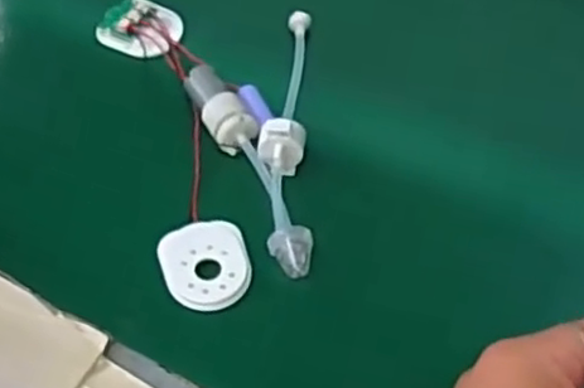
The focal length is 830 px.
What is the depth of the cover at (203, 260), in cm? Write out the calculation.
Endpoints: (159, 265), (251, 265)
Real size ≈ 5.2 cm
Apparent size = 251 - 159 = 92 px
Depth = focal length × real size / apparent size = 830 × 5.2 / 92 = 46.9 cm
